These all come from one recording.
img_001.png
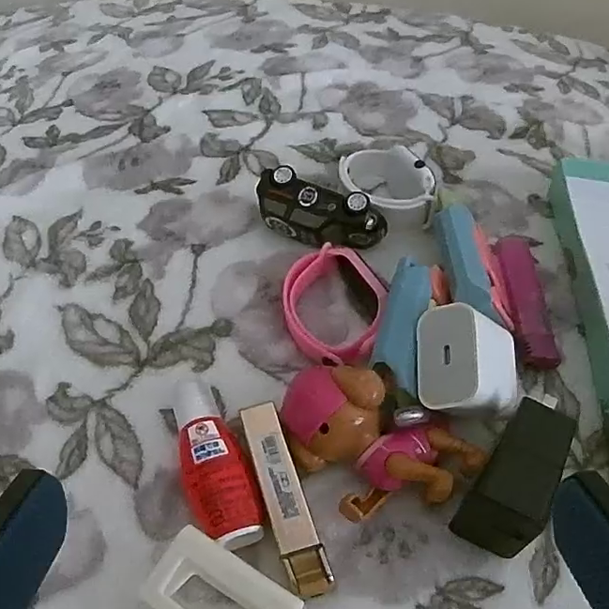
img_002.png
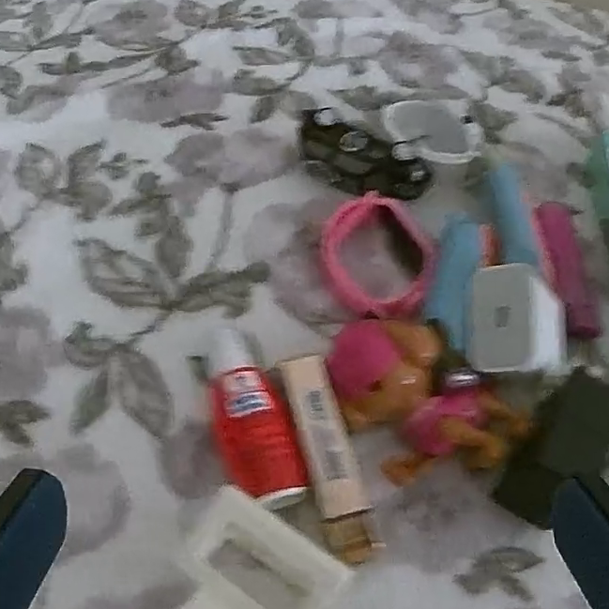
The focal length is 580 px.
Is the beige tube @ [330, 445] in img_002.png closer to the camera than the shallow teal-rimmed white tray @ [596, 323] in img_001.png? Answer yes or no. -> yes
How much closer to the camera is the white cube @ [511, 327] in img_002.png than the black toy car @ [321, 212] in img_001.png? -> 8.5 cm
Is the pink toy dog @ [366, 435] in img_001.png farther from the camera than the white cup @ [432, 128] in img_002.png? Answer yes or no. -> no
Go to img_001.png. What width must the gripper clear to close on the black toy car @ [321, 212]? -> about 3.1 cm
